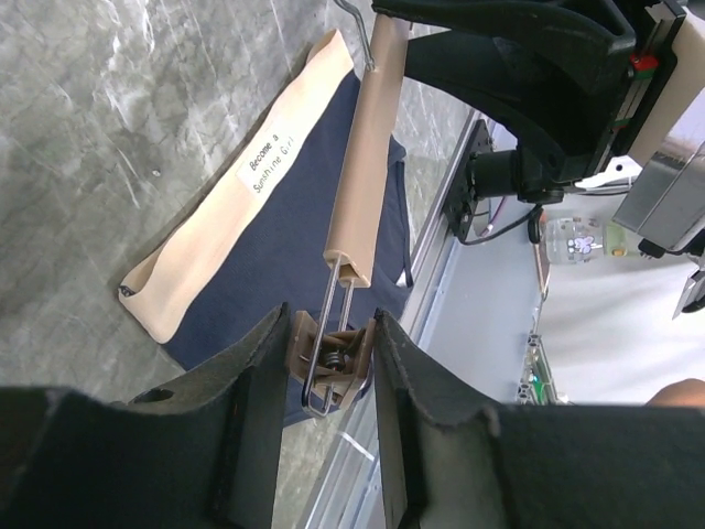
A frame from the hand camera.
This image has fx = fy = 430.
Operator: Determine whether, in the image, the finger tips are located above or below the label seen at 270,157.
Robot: below
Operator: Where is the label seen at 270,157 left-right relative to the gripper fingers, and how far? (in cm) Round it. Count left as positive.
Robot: 5
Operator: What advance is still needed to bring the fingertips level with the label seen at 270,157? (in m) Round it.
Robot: 0.17
